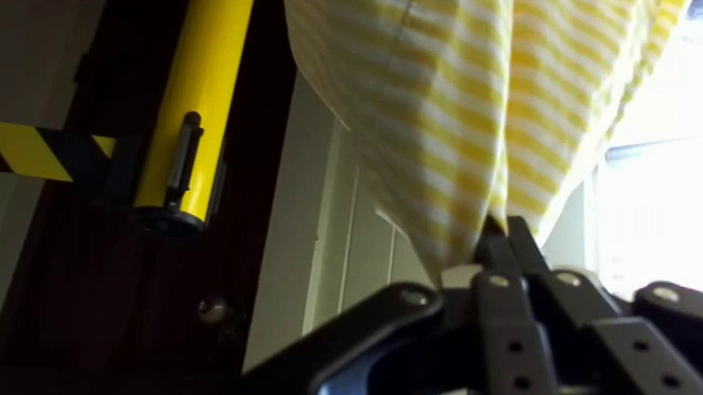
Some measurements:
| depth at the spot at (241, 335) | 113 centimeters |
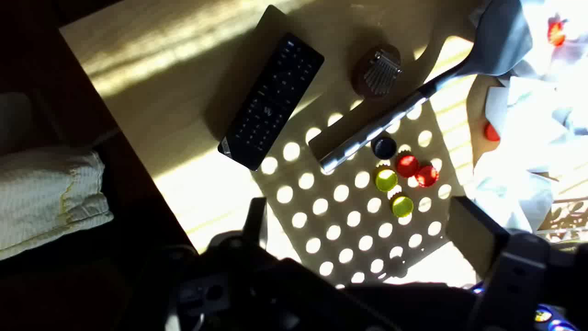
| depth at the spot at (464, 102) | 46 centimeters |
